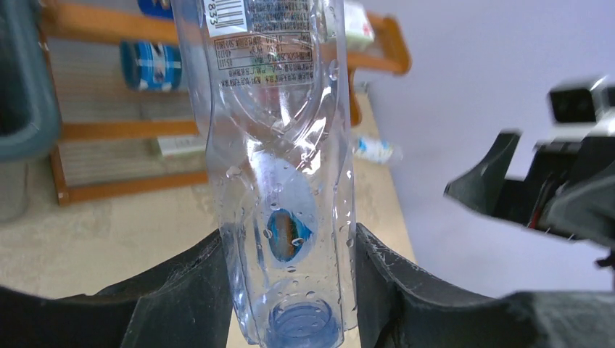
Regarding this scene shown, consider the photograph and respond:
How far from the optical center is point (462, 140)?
2.616 ft

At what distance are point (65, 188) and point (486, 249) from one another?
2.832 feet

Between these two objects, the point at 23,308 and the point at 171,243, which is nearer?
the point at 23,308

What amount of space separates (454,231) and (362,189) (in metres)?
0.270

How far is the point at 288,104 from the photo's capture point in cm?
9.5

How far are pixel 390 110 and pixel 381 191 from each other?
10.14 inches

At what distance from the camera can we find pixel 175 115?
0.412 metres

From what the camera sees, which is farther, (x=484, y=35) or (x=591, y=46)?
(x=484, y=35)

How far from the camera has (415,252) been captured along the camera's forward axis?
0.927m

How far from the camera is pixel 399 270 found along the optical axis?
0.290 ft

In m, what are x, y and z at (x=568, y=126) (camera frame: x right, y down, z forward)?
(0.262, -0.052, 0.315)

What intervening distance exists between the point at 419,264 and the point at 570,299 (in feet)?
3.175

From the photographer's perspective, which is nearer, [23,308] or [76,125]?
[23,308]

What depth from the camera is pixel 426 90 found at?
0.860 meters

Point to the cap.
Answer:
(303, 328)

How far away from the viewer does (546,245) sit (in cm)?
68.0

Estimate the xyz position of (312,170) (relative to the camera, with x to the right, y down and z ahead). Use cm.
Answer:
(0.0, -0.2, 10.0)

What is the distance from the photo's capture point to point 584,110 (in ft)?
0.966
